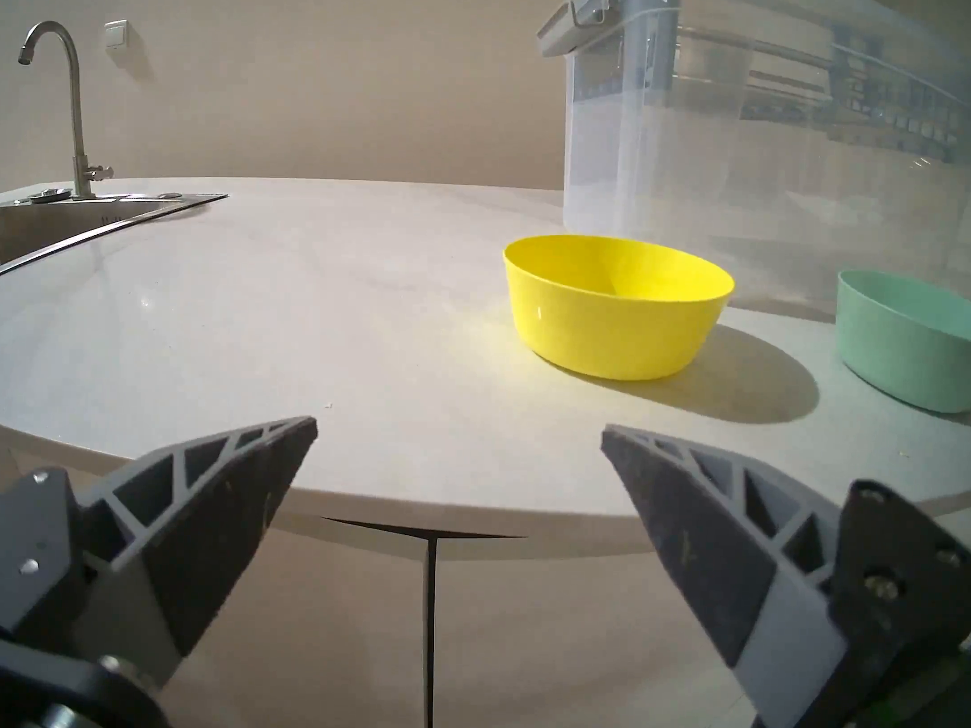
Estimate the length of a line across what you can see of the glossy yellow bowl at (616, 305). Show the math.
Physical size ≈ 9.5 cm
Opposite edges: (509, 294), (715, 323)
Size in the image = √((715 − 509)² + (323 − 294)²) = 208 px
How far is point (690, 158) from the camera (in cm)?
27.9
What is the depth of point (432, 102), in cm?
109.3
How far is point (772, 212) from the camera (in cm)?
29.4
